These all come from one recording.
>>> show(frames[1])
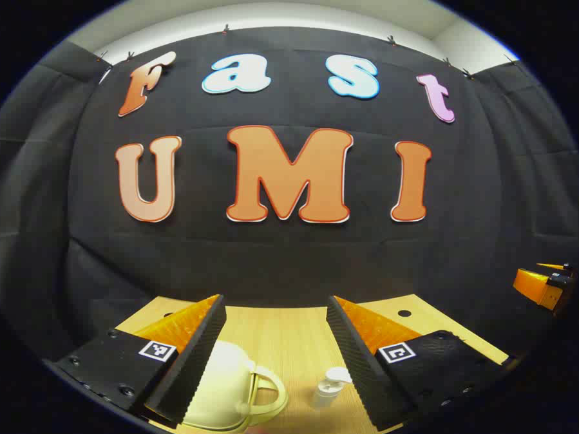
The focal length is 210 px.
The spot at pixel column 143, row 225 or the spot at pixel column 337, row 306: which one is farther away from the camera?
spot at pixel column 143, row 225
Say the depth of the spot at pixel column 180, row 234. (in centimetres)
63.1
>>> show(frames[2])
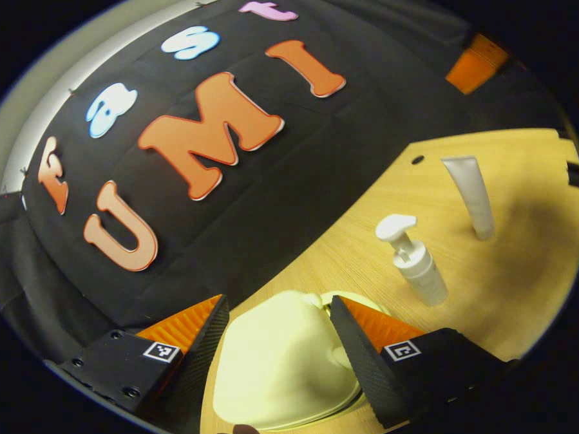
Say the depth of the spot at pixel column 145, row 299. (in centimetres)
62.2
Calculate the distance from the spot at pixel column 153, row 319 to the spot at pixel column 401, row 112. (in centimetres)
144.9
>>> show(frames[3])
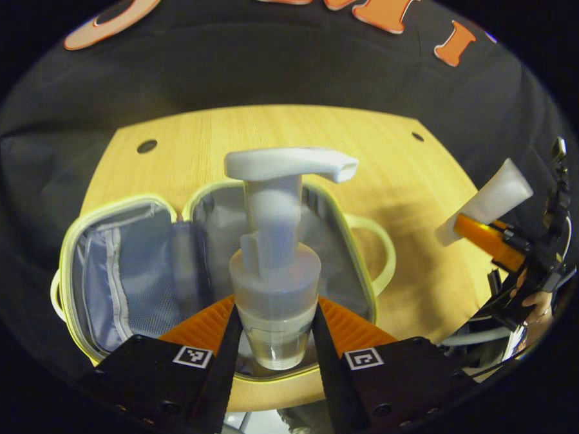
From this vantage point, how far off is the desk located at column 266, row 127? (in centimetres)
50.2
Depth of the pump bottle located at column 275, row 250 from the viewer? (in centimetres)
8.9
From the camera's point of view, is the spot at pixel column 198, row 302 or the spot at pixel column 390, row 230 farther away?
spot at pixel column 390, row 230
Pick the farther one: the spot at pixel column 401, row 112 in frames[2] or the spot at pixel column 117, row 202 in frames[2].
spot at pixel column 401, row 112 in frames[2]
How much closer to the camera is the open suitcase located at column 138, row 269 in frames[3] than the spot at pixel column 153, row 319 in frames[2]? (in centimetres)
41.4
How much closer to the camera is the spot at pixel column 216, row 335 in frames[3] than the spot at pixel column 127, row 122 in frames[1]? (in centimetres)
44.3
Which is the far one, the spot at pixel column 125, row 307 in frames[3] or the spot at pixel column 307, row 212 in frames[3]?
spot at pixel column 307, row 212 in frames[3]
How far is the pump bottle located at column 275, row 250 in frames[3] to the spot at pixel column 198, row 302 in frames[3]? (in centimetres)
18.2
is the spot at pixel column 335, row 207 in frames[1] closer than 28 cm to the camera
nope
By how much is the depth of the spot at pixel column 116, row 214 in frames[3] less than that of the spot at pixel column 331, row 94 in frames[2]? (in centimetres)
34.3
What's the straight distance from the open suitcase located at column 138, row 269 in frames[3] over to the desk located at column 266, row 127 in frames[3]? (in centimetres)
47.8
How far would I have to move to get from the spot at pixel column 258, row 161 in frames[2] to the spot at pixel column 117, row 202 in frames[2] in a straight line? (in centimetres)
52.0
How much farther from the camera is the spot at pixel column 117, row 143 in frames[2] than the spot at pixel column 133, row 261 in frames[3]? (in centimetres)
23.6
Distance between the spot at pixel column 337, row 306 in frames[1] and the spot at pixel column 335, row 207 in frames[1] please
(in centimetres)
51.2
